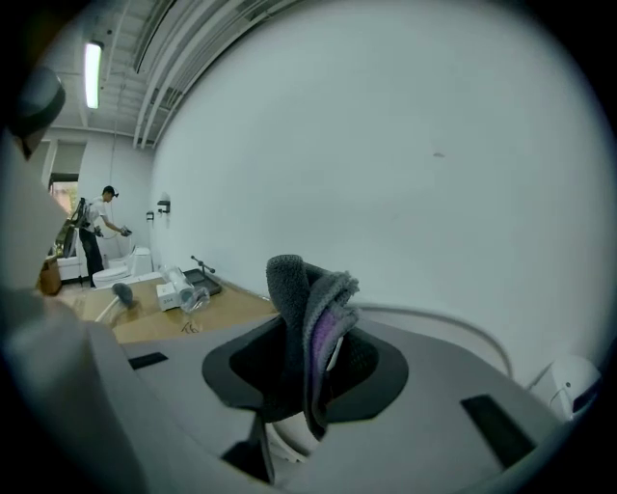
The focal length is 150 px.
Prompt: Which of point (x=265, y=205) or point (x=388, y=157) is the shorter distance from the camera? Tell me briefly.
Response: Point (x=265, y=205) and point (x=388, y=157) differ in depth, and the closer of them is point (x=388, y=157).

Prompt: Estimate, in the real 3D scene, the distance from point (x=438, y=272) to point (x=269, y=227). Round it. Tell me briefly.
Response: Going straight from point (x=438, y=272) to point (x=269, y=227) covers 43 cm.

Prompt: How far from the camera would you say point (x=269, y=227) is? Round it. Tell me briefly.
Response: Point (x=269, y=227) lies at roughly 41 cm from the camera.

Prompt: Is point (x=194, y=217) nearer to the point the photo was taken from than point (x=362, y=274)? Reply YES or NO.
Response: NO

